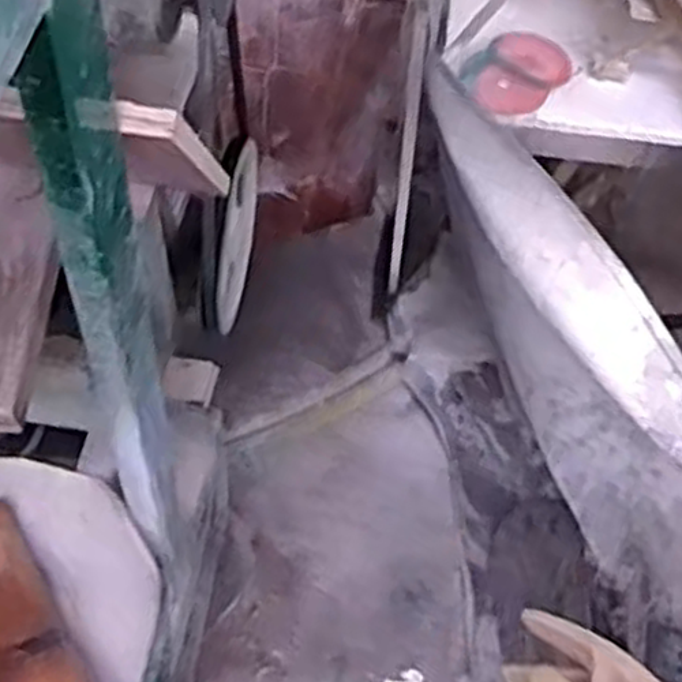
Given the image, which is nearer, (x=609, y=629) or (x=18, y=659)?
(x=18, y=659)

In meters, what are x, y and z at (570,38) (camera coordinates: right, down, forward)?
(0.274, -0.358, 1.104)

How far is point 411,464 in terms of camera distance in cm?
148.4

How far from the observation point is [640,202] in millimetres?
1747

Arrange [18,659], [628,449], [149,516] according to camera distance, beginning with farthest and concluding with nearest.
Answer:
1. [628,449]
2. [18,659]
3. [149,516]

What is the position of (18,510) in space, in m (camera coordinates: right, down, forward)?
(-0.314, 0.160, 0.994)

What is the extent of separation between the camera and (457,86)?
0.960 meters

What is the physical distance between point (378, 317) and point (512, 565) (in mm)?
447

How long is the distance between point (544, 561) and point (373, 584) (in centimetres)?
25.8

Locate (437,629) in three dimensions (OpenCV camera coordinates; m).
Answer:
(0.132, 0.383, 1.389)

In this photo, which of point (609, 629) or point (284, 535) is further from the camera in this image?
point (284, 535)

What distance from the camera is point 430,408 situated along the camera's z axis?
149.7 cm

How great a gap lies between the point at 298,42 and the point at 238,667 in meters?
0.824

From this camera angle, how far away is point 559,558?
1251mm

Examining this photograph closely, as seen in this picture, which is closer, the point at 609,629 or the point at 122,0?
the point at 122,0

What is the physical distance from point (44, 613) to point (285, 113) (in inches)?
30.05

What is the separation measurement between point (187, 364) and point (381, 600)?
1.833 ft

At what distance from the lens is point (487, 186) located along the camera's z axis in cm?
96.9

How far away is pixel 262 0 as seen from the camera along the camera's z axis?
1.193 m

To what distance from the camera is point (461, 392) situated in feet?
4.856

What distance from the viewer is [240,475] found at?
1441mm

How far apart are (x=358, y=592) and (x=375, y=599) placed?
0.026 m

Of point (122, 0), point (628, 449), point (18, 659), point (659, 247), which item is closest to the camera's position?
point (122, 0)
